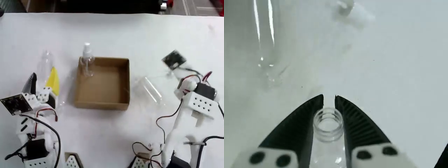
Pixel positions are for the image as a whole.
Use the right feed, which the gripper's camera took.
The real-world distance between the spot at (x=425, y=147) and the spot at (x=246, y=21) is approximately 380 mm.
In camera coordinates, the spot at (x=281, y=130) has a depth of 94 mm.
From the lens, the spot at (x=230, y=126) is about 188 mm away.
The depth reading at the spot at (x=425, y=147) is 327 mm.
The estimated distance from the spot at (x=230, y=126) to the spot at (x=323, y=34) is 157 mm.
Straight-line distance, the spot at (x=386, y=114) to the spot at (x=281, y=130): 216 mm.
